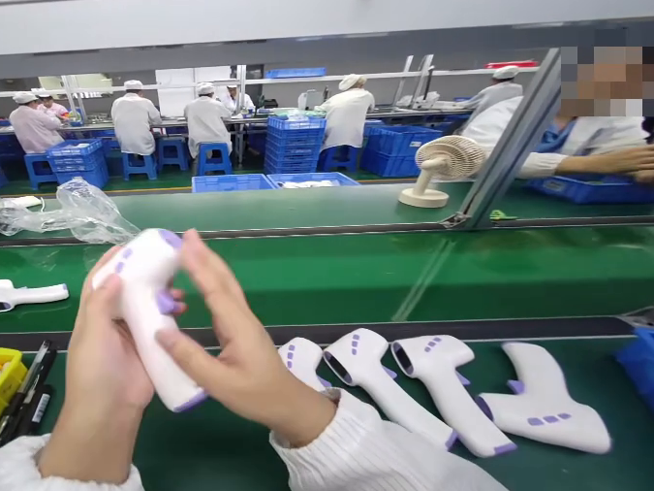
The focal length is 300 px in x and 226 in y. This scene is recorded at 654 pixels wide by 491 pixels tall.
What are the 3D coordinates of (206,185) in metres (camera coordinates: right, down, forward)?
(-0.624, -0.441, 1.594)

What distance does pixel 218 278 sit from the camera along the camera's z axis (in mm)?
186

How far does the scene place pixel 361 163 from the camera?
14.048 ft

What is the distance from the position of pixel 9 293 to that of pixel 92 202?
0.998 ft

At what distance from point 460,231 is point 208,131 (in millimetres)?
3003

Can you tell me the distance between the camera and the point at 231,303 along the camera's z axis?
186 millimetres

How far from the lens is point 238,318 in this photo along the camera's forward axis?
0.610 feet

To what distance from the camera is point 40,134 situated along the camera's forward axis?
228.4 centimetres

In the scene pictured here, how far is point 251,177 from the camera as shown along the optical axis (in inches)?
70.35

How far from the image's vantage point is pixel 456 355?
479mm

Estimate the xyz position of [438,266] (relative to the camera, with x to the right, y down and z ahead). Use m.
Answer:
(0.270, 0.068, 1.036)

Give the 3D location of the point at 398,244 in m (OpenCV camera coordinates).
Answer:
(0.200, -0.007, 1.139)

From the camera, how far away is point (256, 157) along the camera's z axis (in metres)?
4.338

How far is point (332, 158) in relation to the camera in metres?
4.085

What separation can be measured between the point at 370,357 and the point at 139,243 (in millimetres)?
348
